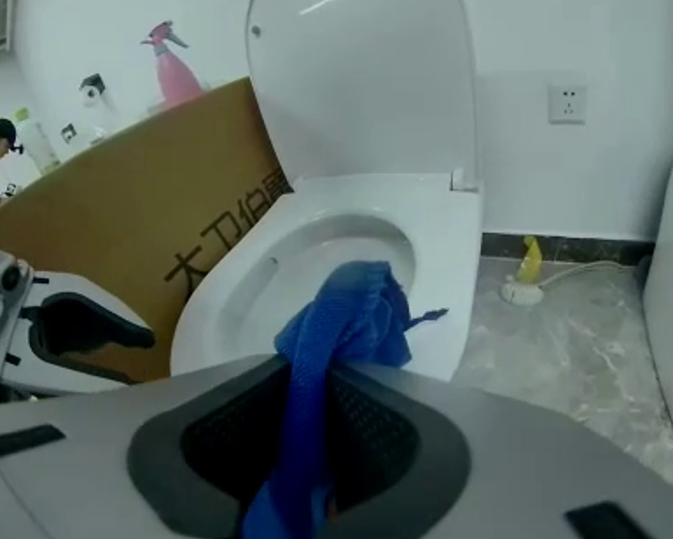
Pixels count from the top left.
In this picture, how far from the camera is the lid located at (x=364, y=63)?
31.1 centimetres

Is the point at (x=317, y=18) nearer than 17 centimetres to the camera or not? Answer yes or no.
no

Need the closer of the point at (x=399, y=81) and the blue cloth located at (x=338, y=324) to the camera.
the blue cloth located at (x=338, y=324)

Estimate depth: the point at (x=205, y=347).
29.3 centimetres

